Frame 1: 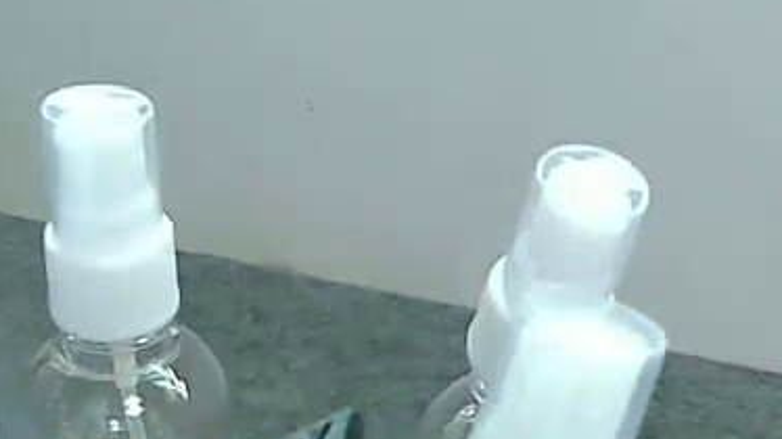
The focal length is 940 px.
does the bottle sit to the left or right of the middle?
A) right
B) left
B) left

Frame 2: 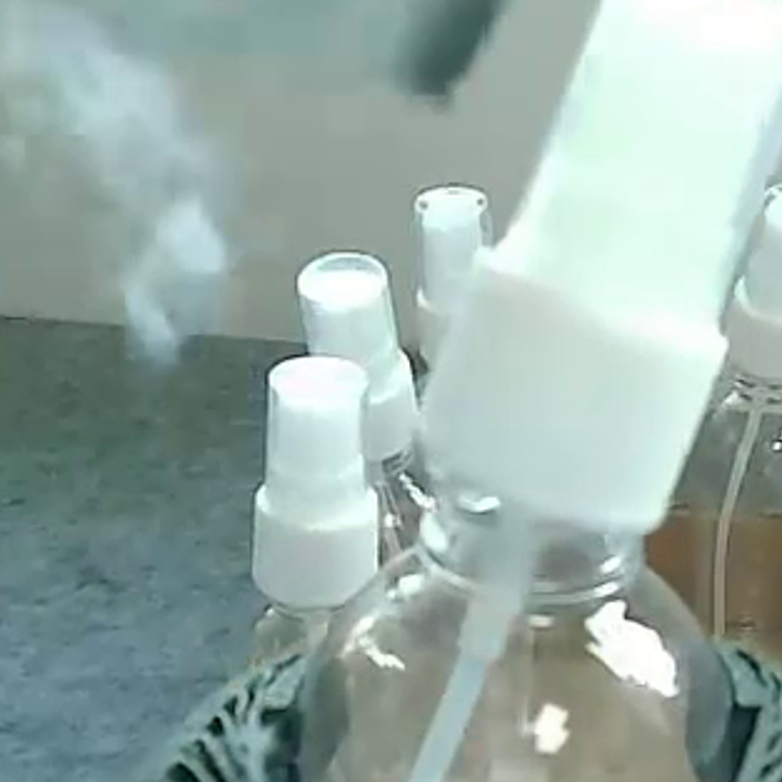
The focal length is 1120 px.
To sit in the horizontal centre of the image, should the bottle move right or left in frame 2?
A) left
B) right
A) left

